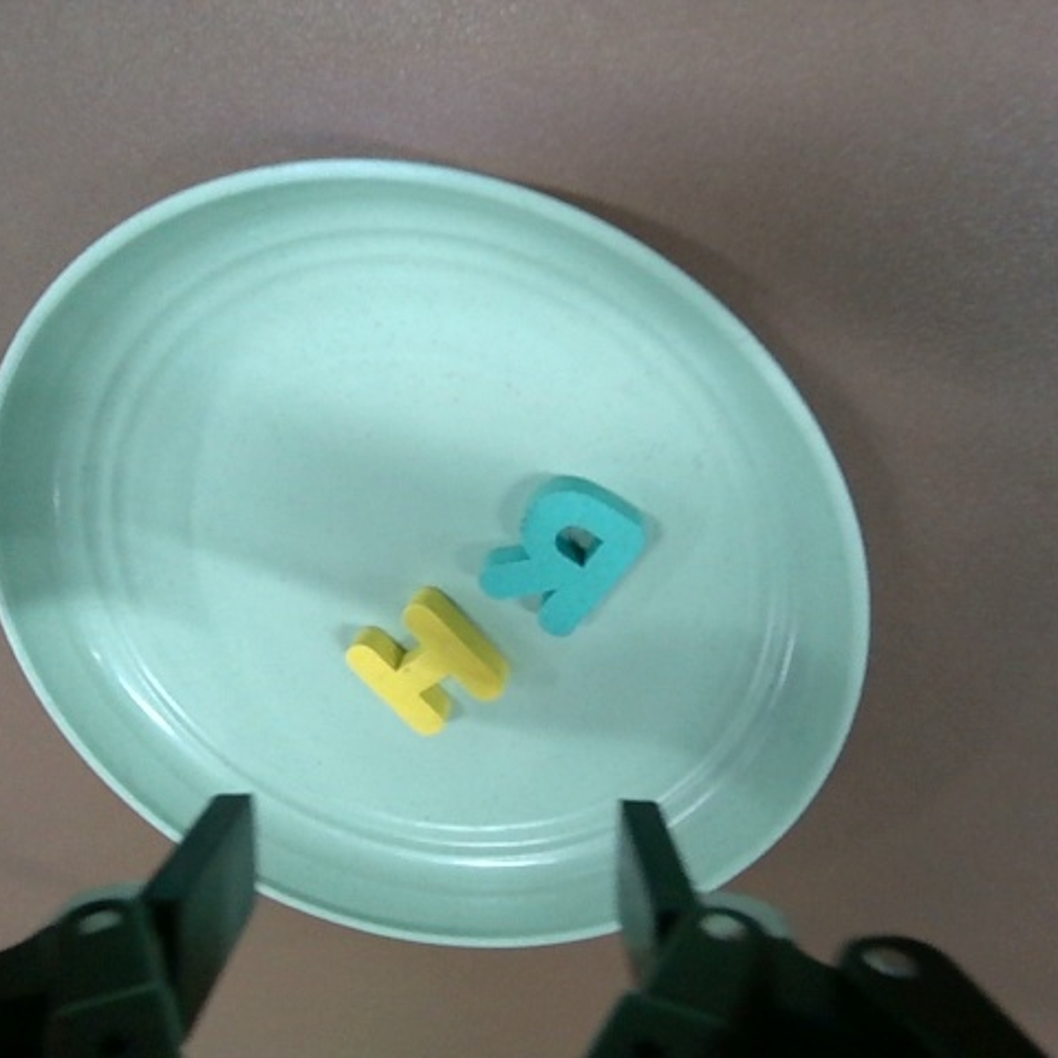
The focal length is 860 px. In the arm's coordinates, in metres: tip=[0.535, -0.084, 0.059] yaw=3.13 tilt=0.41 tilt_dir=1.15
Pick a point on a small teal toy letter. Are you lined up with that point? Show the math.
Small teal toy letter: at (583, 538)
Spot straight below the gripper: (484, 692)
Gap right in the picture ≈ 0.023 m
Gap up in the picture ≈ 0.042 m
Picture right, in the arm's axes = (cos(yaw), sin(yaw)) = (cos(3.13), sin(3.13)) = (-1.000, 0.012)
Picture up, in the arm's axes = (-sin(yaw), cos(yaw)) = (-0.012, -1.000)
Move = gap right × picture right + gap up × picture up = 0.023 × (-1.000, 0.012) + 0.042 × (-0.012, -1.000) = (-0.024, -0.042) m
New position = tip + move = (0.535, -0.084) + (-0.024, -0.042) = (0.511, -0.126) m
Length of the move = √((-0.024)² + (-0.042)²) = 0.048 m
Lined up (within 0.02 m)? 0.048 ≥ 0.02, so no
